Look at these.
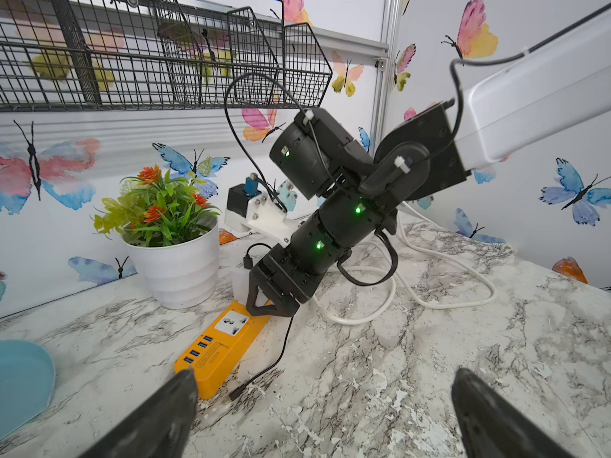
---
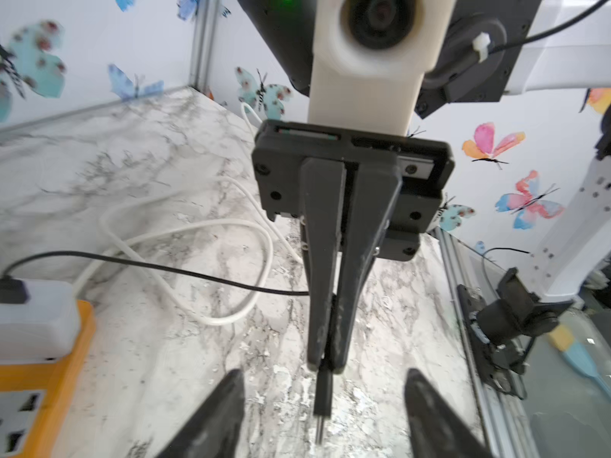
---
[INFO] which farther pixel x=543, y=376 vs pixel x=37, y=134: pixel x=543, y=376
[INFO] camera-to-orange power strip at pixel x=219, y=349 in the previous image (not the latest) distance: 0.31 m
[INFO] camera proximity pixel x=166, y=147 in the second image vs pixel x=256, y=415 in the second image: pixel x=256, y=415 in the second image
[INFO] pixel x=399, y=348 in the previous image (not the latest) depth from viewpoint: 0.35 m
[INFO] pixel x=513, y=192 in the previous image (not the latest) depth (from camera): 0.57 m
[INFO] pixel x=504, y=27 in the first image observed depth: 0.52 m
